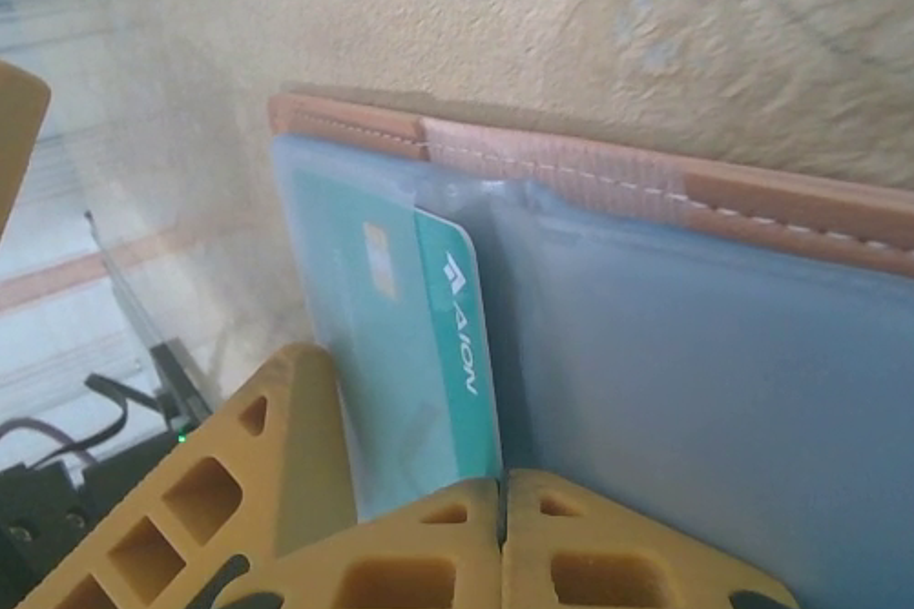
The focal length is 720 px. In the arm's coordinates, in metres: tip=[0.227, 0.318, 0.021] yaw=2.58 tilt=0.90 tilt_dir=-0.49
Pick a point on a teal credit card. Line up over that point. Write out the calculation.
Teal credit card: pixel (416, 363)
Where the gripper would land: (566, 471)
Error right in the image ≈ -0.022 m
Error up in the image ≈ 0.010 m
Image right, in the arm's axes = (cos(yaw), sin(yaw)) = (cos(2.58), sin(2.58)) = (-0.846, 0.533)
Image up, in the arm's axes = (-sin(yaw), cos(yaw)) = (-0.533, -0.846)
Move = error right · image right + error up · image up = -0.022 · (-0.846, 0.533) + 0.010 · (-0.533, -0.846) = (0.013, -0.020) m
Goal = tip + move = (0.227, 0.318) + (0.013, -0.020) = (0.240, 0.298) m
Distance to move = √(0.013² + (-0.020)²) = 0.024 m
Already lined up (within 0.02 m)? 0.024 ≥ 0.02, so no
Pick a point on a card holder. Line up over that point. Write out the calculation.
Card holder: pixel (745, 208)
Where the gripper would land: (566, 471)
Error right in the image ≈ 0.020 m
Error up in the image ≈ 0.048 m
Image right, in the arm's axes = (cos(yaw), sin(yaw)) = (cos(2.58), sin(2.58)) = (-0.846, 0.533)
Image up, in the arm's axes = (-sin(yaw), cos(yaw)) = (-0.533, -0.846)
Move = error right · image right + error up · image up = 0.020 · (-0.846, 0.533) + 0.048 · (-0.533, -0.846) = (-0.043, -0.030) m
Goal = tip + move = (0.227, 0.318) + (-0.043, -0.030) = (0.184, 0.288) m
Distance to move = √((-0.043)² + (-0.030)²) = 0.052 m
Already lined up (within 0.02 m)? 0.052 ≥ 0.02, so no
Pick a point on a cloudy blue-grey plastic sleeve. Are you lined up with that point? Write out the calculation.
Cloudy blue-grey plastic sleeve: pixel (799, 418)
Where the gripper would land: (566, 471)
Error right in the image ≈ 0.031 m
Error up in the image ≈ 0.032 m
Image right, in the arm's axes = (cos(yaw), sin(yaw)) = (cos(2.58), sin(2.58)) = (-0.846, 0.533)
Image up, in the arm's axes = (-sin(yaw), cos(yaw)) = (-0.533, -0.846)
Move = error right · image right + error up · image up = 0.031 · (-0.846, 0.533) + 0.032 · (-0.533, -0.846) = (-0.043, -0.011) m
Goal = tip + move = (0.227, 0.318) + (-0.043, -0.011) = (0.184, 0.307) m
Distance to move = √((-0.043)² + (-0.011)²) = 0.044 m
Lined up (within 0.02 m)? 0.044 ≥ 0.02, so no
